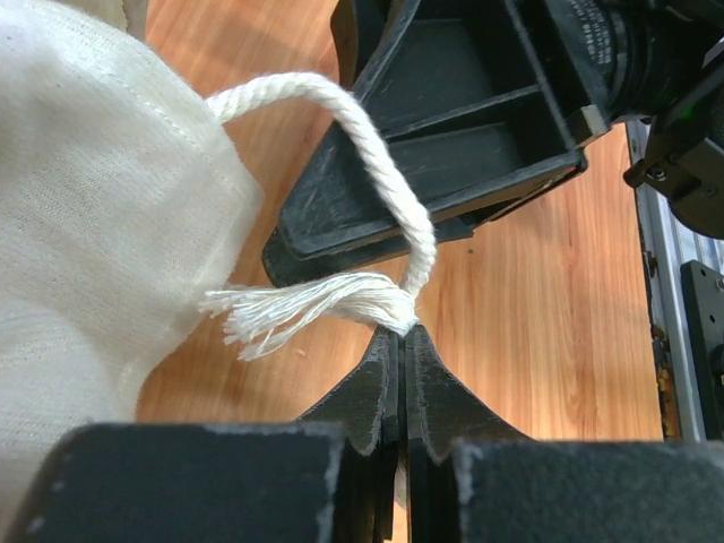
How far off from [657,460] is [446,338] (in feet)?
0.70

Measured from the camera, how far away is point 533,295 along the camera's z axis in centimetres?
27.9

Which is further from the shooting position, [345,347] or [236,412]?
[345,347]

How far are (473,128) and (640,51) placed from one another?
96mm

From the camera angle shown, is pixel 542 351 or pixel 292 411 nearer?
pixel 292 411

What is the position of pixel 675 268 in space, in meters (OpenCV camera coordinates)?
(0.247, -0.002, 0.361)

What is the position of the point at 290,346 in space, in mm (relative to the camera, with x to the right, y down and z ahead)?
(-29, 31, 207)

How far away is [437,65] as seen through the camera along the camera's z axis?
13.4cm

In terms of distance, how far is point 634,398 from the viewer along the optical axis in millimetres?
282

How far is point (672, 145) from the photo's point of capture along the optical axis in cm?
19.2

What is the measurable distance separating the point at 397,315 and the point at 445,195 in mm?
33

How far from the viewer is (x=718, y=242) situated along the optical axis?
1.323 ft

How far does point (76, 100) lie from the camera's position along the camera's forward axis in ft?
0.28

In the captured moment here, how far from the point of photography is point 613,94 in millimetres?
174

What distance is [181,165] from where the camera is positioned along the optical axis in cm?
10.6

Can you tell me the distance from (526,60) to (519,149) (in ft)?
0.08

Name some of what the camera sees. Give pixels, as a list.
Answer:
- white cord (415, 224)

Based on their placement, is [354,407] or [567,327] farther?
[567,327]
